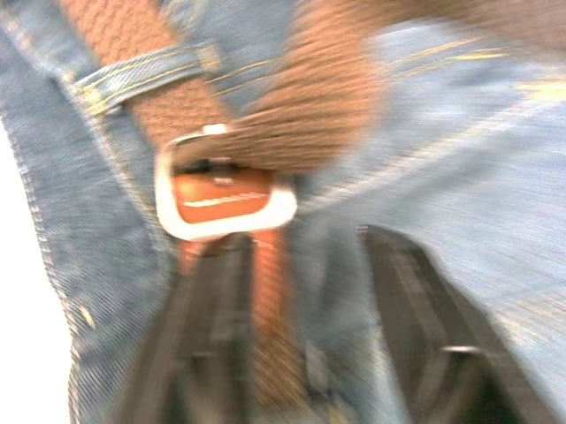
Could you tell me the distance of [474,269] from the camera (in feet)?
0.367

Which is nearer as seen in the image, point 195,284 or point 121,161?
point 195,284

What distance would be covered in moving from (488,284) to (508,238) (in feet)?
0.058

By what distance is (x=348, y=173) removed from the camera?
12.1 cm

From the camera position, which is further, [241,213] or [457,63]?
[457,63]

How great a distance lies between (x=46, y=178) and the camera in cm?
12.3

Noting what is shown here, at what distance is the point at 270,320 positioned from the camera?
0.097 m

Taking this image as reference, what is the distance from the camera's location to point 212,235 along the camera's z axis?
10.7 centimetres

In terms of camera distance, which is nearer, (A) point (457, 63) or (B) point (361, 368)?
(B) point (361, 368)

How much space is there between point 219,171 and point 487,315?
0.269ft

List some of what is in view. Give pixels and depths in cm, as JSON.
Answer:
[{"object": "buckle", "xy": [225, 190], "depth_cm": 11.1}]

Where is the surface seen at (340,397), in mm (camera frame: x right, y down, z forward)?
(17, 56, 102)

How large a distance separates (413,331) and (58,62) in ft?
0.506

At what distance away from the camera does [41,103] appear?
132 millimetres

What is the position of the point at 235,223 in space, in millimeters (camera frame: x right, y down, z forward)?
(-15, 4, 109)

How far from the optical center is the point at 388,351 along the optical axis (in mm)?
80

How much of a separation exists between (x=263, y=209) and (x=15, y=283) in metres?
0.089

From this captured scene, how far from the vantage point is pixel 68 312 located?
0.345ft
